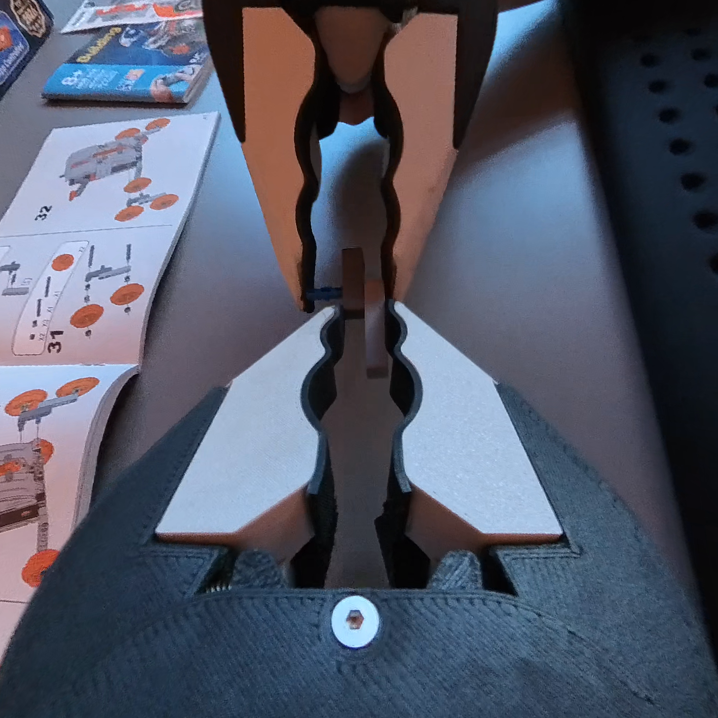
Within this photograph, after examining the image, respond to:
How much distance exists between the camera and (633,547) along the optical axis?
62 mm

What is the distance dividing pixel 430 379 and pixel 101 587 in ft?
0.235

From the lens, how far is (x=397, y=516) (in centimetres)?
7.7

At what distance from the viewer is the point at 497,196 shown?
0.659 ft

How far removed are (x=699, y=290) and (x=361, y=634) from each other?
0.167m

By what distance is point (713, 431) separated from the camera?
0.129 meters

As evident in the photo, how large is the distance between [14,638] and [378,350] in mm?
108

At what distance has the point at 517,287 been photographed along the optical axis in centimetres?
17.8

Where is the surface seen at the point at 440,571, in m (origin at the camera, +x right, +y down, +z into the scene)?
(0.012, 0.031, 0.059)

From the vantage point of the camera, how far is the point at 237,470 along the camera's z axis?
0.251 ft

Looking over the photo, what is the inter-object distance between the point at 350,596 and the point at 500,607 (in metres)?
0.019

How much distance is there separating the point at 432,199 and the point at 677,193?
0.110 m

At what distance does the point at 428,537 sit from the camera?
7.2 cm

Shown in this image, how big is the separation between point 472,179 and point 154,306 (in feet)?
0.589

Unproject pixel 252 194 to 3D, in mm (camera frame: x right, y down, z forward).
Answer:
(-61, -96, 228)

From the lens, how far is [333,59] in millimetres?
155

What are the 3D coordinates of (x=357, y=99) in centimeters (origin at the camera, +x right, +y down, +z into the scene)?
(-0.1, -12.2, 18.2)

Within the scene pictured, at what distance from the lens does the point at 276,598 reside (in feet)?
0.177
